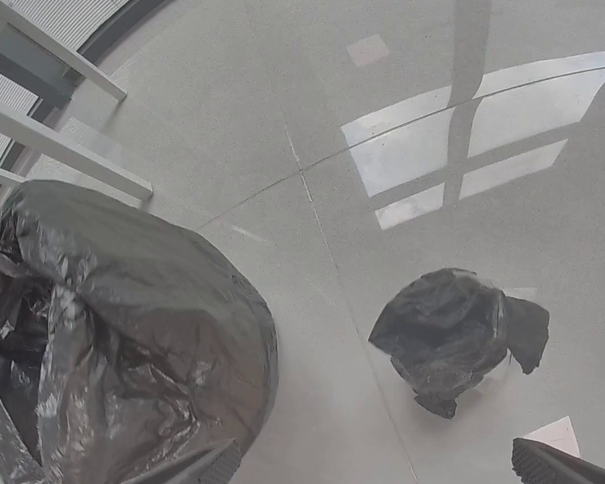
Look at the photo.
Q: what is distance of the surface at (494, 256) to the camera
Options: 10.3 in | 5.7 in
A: 10.3 in
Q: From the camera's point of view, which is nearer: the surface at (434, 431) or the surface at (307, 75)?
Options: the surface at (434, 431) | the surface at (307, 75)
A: the surface at (434, 431)
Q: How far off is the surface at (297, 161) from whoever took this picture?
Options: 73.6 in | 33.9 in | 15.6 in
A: 15.6 in
